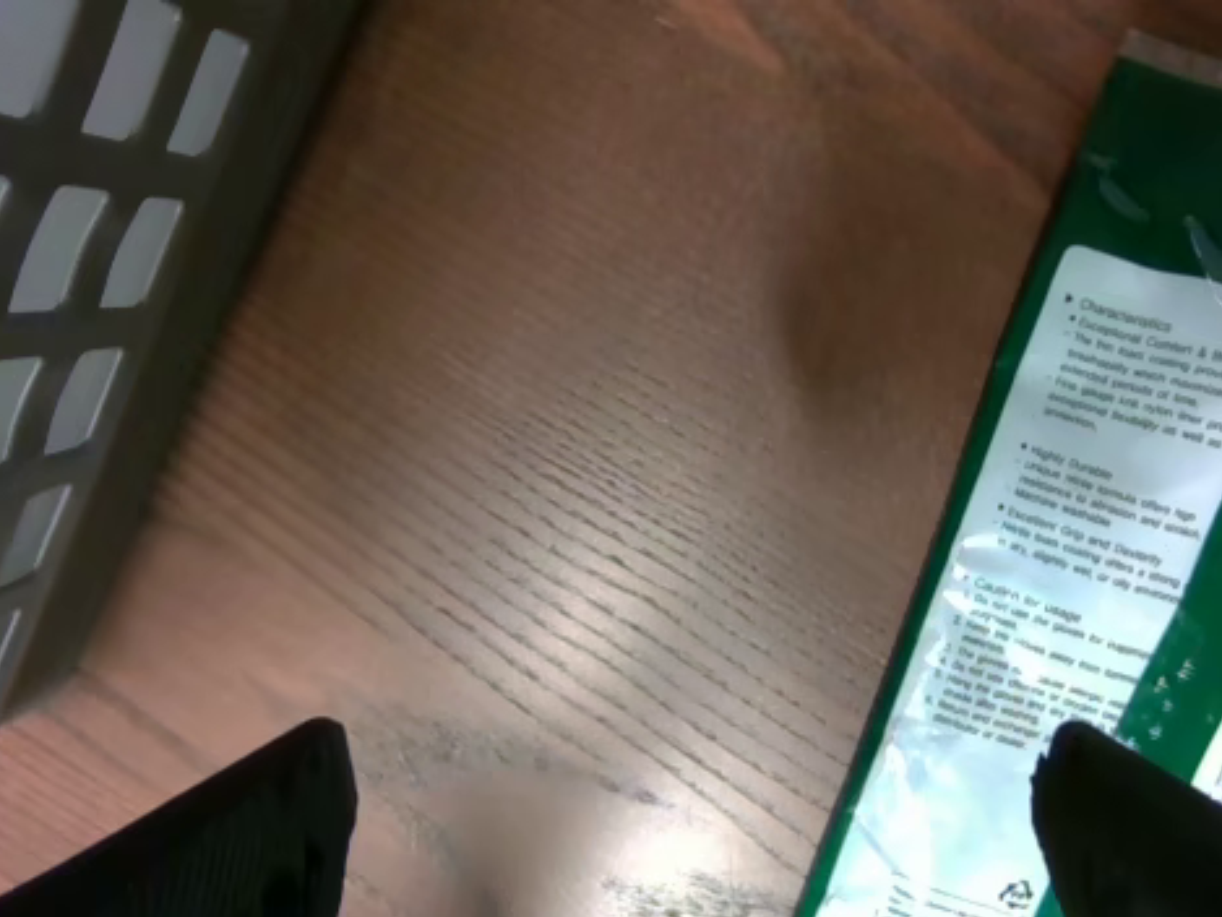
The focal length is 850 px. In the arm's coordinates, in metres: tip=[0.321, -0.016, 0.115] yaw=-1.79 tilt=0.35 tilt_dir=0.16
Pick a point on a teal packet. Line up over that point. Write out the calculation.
Teal packet: at (1215, 584)
Spot straight below the gripper: (747, 537)
Gap right in the picture: about 0.105 m
Gap up in the picture: about -0.004 m
Picture right, in the arm's axes = (cos(yaw), sin(yaw)) = (cos(-1.79), sin(-1.79)) = (-0.217, -0.976)
Picture up, in the arm's axes = (-sin(yaw), cos(yaw)) = (0.976, -0.217)
Move = gap right * picture right + gap up * picture up = 0.105 * (-0.217, -0.976) + (-0.004) * (0.976, -0.217) = (-0.027, -0.102) m
Target = tip + move = (0.321, -0.016) + (-0.027, -0.102) = (0.294, -0.118) m
Distance to move = sqrt((-0.027)^2 + (-0.102)^2) = 0.106 m
Lined up before moving (within 0.02 m)? 0.106 >= 0.02, so no
